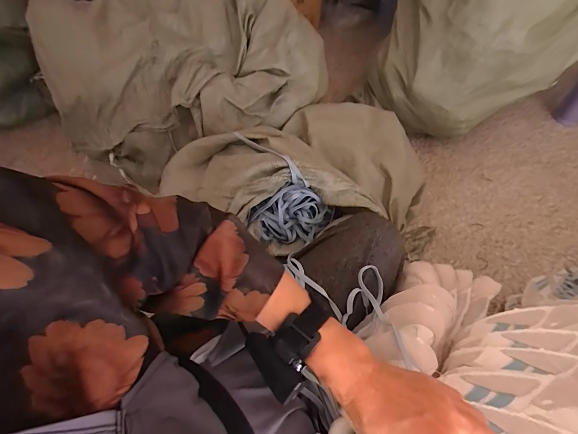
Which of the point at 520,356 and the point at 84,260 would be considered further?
the point at 520,356

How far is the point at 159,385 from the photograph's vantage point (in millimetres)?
226

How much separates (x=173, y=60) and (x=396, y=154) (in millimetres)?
596

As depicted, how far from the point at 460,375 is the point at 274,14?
83.3 cm

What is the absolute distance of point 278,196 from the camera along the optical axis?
1.839 feet

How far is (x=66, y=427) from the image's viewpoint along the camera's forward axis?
0.512 feet

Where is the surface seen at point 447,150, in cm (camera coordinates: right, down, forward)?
(56.8, -24.0, 112.0)

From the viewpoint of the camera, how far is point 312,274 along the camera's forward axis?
502mm

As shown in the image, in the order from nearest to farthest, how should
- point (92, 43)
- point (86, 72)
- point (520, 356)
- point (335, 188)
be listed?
point (520, 356), point (335, 188), point (92, 43), point (86, 72)

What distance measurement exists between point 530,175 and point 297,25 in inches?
35.74

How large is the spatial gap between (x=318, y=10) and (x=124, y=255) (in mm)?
1442

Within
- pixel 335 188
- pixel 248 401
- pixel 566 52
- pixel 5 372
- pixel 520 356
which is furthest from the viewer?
pixel 566 52

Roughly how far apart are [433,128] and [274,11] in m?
0.619

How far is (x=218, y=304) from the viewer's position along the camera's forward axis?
1.028 ft

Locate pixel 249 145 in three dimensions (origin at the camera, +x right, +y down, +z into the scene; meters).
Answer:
(-0.076, -0.138, 0.608)

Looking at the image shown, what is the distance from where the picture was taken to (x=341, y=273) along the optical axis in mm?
481

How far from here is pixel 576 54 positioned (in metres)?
1.024

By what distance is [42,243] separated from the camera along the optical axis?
6.32 inches

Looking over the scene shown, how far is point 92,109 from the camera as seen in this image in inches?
29.61

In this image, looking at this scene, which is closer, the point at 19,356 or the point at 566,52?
the point at 19,356

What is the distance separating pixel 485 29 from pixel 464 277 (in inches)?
27.66

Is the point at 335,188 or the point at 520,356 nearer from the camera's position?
the point at 520,356

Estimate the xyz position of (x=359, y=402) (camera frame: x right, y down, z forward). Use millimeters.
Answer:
(59, 156, 263)
